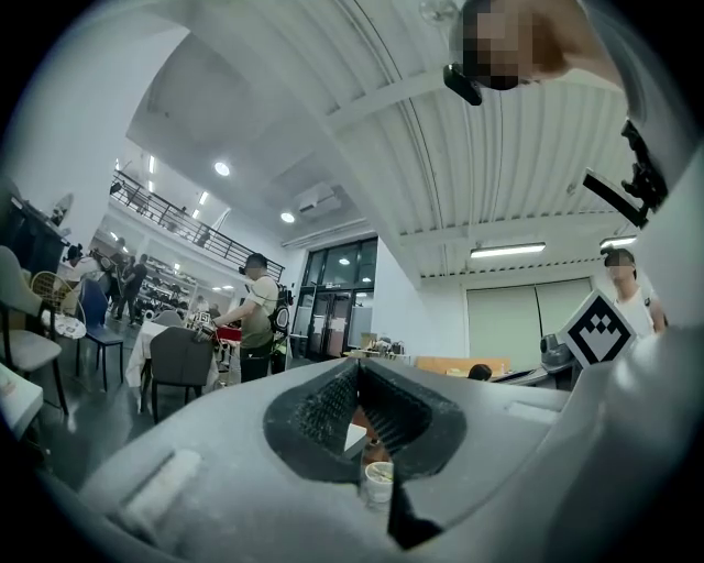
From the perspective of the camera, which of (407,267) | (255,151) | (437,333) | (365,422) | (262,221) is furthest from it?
(262,221)

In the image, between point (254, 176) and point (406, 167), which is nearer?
point (406, 167)

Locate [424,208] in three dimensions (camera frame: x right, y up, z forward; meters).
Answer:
(0.890, 0.875, 1.961)

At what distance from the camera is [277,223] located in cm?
706.3

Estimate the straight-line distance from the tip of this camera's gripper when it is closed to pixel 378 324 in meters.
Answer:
4.346

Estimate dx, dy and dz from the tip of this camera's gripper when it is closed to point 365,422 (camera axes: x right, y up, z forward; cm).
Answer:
(8.7, -124.0, 106.5)

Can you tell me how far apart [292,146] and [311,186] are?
155.9 cm

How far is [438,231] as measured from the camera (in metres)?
2.263

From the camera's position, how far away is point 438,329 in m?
3.516

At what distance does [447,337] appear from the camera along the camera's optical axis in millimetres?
3359

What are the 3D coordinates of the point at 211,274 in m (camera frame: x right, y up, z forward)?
(-5.401, 0.065, 5.119)

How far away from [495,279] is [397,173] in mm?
3459

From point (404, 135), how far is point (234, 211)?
7.345 meters

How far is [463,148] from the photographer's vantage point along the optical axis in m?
1.128

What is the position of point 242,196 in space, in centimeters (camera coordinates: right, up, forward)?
(-463.7, 330.3, 569.1)

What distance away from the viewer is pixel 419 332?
3.685 m

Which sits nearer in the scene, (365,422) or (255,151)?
(365,422)

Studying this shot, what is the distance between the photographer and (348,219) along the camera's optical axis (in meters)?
6.116

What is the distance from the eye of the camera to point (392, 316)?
13.639 feet

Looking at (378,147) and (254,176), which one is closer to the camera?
(378,147)

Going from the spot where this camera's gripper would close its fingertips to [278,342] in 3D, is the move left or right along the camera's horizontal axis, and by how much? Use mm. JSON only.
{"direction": "left", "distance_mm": 654}

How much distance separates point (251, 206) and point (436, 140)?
23.966 ft

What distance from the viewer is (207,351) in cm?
84.6

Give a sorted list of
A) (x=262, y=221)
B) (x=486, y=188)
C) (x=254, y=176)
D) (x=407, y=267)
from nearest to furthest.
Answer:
(x=486, y=188), (x=407, y=267), (x=254, y=176), (x=262, y=221)

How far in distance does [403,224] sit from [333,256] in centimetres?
456.5

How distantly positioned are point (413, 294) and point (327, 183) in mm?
4557

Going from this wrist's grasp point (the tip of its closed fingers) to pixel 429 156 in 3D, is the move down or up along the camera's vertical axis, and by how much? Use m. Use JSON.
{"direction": "up", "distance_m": 1.196}
